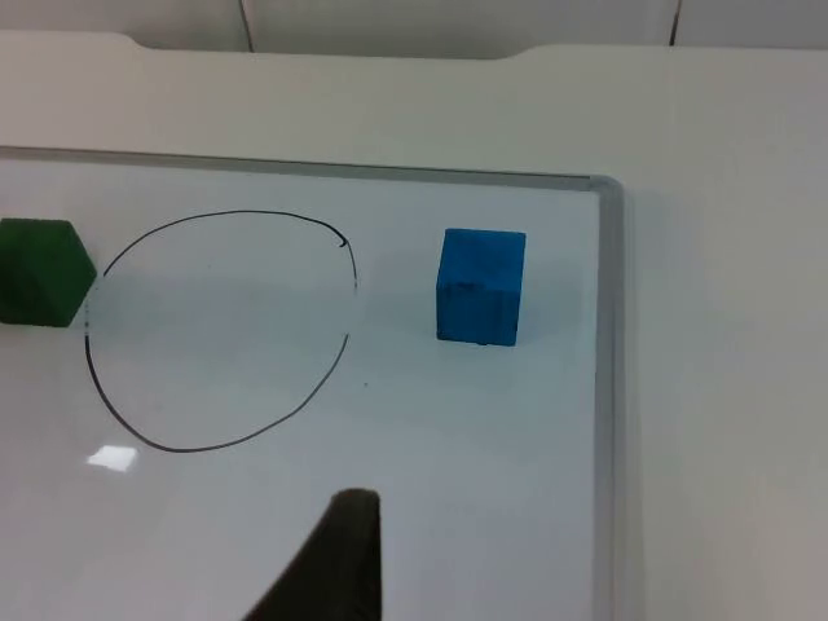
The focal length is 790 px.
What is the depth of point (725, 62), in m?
0.672
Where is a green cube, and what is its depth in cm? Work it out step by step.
Position in the image: (43, 272)
Opposite edges: (48, 220), (48, 326)
Apparent size = 326 - 220 = 106 px
Real size ≈ 6.8 cm
Depth = focal length · real size / apparent size = 790 · 6.8 / 106 = 50.7 cm
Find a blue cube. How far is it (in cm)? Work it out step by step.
Position in the image: (481, 285)
Opposite edges: (474, 343), (484, 230)
Apparent size = √((484 - 474)² + (343 - 230)²) = 113 px
Real size ≈ 6.8 cm
Depth = focal length · real size / apparent size = 790 · 6.8 / 113 = 47.5 cm
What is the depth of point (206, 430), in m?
0.452
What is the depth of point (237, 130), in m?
0.655
